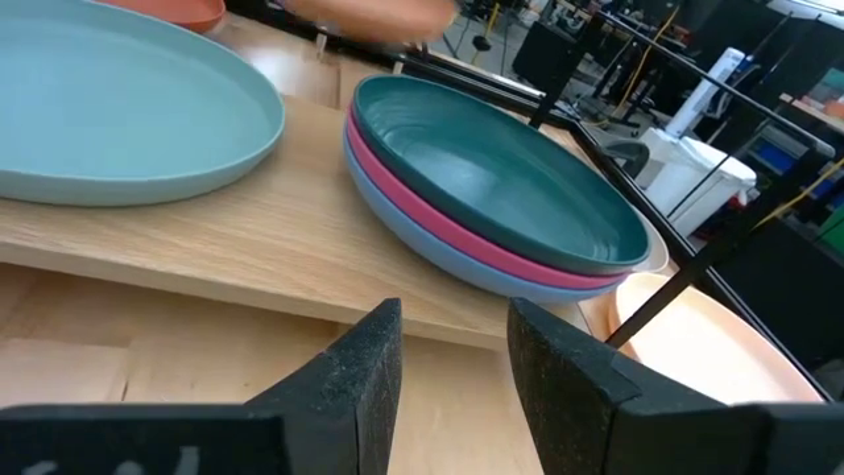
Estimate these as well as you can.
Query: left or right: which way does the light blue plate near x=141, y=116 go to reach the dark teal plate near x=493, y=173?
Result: right
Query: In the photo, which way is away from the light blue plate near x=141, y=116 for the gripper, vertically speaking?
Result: down
